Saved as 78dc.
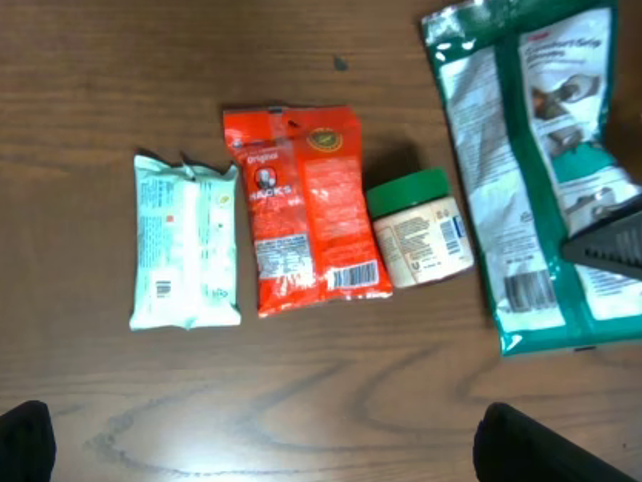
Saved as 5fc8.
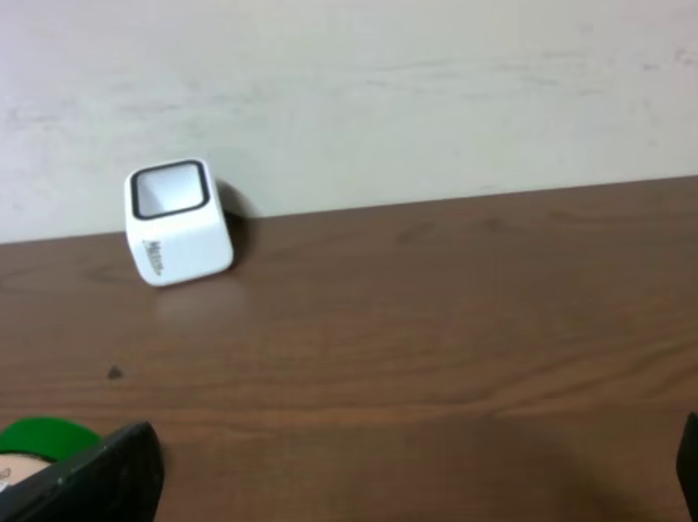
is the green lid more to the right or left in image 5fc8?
left
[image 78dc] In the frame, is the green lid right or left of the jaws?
right
